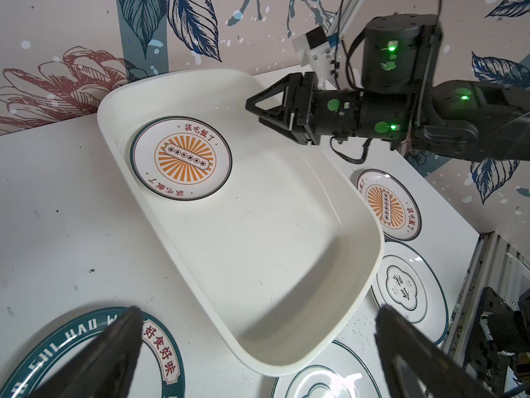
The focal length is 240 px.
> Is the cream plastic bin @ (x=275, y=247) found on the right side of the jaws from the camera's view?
yes
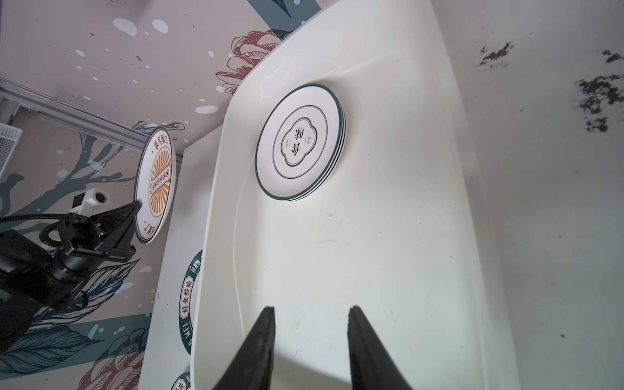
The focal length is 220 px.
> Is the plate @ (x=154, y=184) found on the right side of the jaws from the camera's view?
no
